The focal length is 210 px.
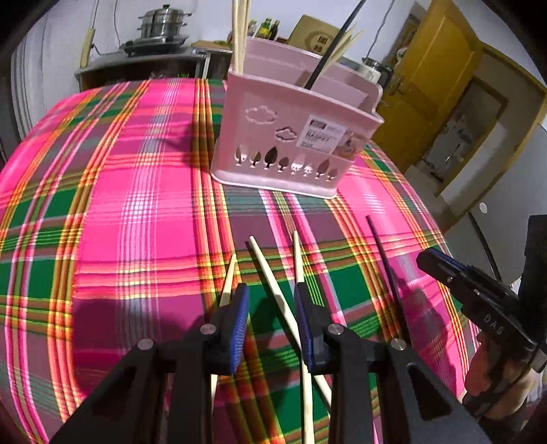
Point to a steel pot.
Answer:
[164,24]

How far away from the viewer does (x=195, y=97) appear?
31.0 centimetres

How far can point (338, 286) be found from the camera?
0.565 ft

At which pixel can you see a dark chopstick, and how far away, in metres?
[384,259], 0.206 metres

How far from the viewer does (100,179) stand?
158 mm

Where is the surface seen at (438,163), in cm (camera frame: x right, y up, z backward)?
(301.7, 128.6, -270.5)

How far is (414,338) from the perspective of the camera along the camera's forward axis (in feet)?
0.529

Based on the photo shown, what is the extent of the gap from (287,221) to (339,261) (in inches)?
2.42

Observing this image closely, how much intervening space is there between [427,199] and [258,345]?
9.393 ft

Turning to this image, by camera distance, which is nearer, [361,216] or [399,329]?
[399,329]

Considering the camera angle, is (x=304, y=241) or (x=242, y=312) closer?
(x=242, y=312)

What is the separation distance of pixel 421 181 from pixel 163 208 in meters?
3.234

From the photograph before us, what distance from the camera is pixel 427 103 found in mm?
1062

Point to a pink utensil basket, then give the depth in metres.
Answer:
(293, 136), 0.168 metres

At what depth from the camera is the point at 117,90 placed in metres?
0.281

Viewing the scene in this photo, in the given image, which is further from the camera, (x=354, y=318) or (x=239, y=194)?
(x=239, y=194)

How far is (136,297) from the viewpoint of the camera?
119mm

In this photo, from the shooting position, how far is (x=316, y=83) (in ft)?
0.529

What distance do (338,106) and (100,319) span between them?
0.240 metres

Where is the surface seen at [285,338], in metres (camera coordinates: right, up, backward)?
(0.011, -0.073, -0.135)
